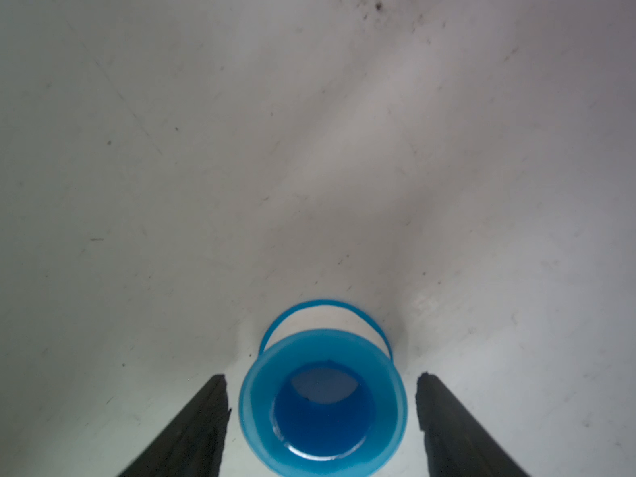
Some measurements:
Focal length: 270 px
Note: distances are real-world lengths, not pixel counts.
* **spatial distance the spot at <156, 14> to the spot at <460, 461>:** 146 millimeters
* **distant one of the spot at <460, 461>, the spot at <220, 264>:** the spot at <220, 264>
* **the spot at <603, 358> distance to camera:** 100 millimeters
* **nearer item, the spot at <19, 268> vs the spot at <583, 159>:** the spot at <583, 159>
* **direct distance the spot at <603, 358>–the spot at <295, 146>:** 140 millimeters
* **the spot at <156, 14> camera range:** 91 millimeters
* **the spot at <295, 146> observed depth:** 95 millimeters
